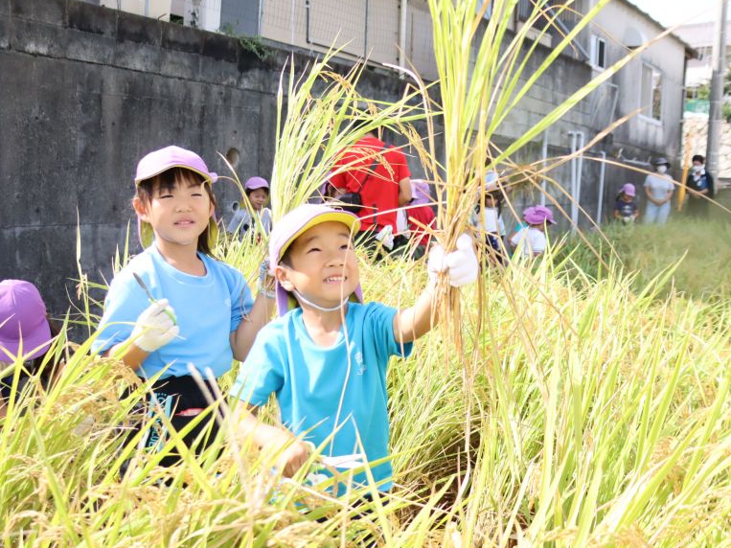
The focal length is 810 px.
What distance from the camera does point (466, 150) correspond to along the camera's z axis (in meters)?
1.45

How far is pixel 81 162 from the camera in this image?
17.4ft

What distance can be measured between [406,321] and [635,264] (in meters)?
3.68

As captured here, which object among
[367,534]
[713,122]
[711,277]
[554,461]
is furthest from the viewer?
[713,122]

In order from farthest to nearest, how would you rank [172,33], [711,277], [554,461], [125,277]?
1. [172,33]
2. [711,277]
3. [125,277]
4. [554,461]

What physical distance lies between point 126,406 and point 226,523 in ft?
1.49

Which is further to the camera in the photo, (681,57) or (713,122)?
(681,57)

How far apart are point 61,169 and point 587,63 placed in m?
10.7

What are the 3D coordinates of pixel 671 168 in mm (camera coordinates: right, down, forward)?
(7982, -2766, 20894)

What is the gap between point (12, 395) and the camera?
144cm

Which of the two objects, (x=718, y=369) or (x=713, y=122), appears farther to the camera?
(x=713, y=122)

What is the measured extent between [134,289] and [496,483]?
1144 millimetres

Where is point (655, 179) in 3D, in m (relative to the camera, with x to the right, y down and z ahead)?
(3.96, -1.29, 10.93)

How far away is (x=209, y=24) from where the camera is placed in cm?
729

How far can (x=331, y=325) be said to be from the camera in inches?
73.5

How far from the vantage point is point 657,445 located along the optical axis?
5.00 feet

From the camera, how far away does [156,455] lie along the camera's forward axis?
1239 millimetres

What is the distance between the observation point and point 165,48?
584 cm

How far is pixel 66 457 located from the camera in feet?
4.66

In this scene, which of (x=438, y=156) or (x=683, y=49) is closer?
(x=438, y=156)

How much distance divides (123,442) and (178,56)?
4901mm

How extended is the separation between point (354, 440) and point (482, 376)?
0.81 meters

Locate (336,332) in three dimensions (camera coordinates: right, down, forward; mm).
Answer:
(-65, 134, 1846)
